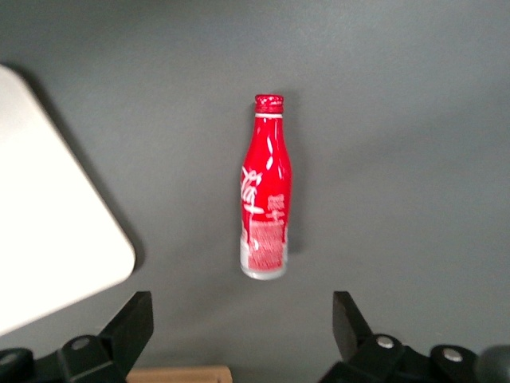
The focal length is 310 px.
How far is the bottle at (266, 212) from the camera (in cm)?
30.7
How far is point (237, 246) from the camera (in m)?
0.36
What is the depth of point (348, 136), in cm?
32.7
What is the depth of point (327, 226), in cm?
35.5
